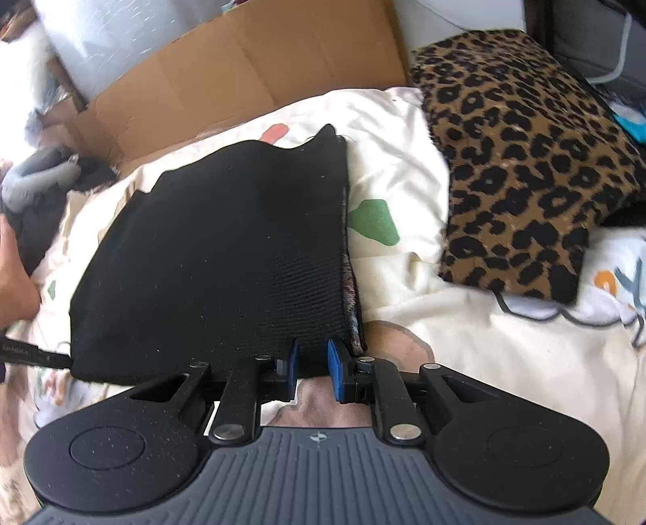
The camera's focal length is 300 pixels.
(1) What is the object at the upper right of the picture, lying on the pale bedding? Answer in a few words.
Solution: A folded leopard-print cloth
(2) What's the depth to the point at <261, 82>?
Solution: Approximately 42.3 cm
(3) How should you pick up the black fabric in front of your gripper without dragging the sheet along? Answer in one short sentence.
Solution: Pinch only the black fabric at its near edge and lift it gently straight up.
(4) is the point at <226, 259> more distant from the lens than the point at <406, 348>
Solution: Yes
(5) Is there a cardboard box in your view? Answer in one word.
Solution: Yes
